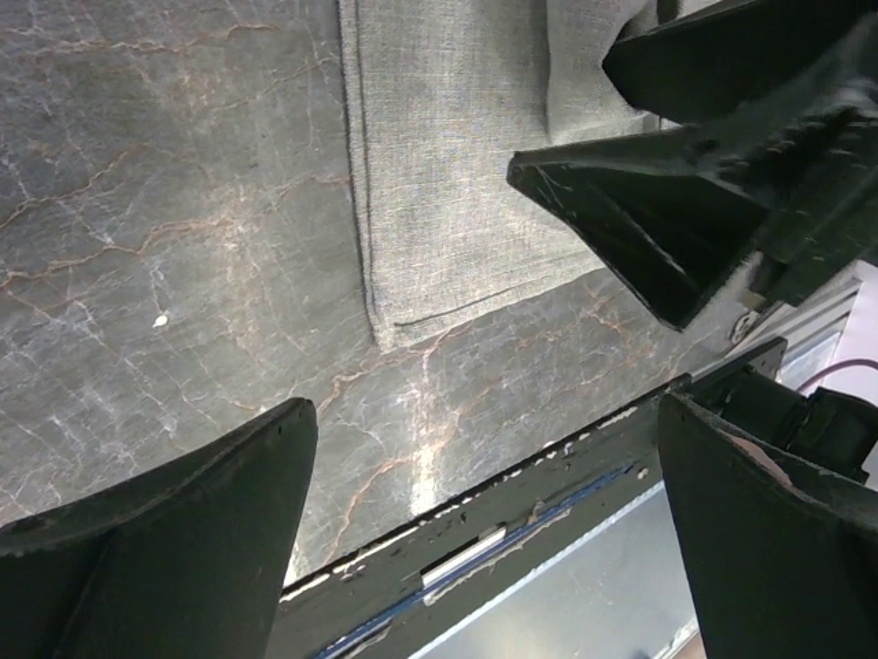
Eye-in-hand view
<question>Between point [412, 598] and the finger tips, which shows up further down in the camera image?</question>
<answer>Point [412, 598] is further down in the camera image.</answer>
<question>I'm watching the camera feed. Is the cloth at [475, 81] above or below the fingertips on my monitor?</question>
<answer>The cloth at [475, 81] appears above the fingertips in the picture.</answer>
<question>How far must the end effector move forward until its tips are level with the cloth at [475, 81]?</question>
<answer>Still 15.4 cm.</answer>
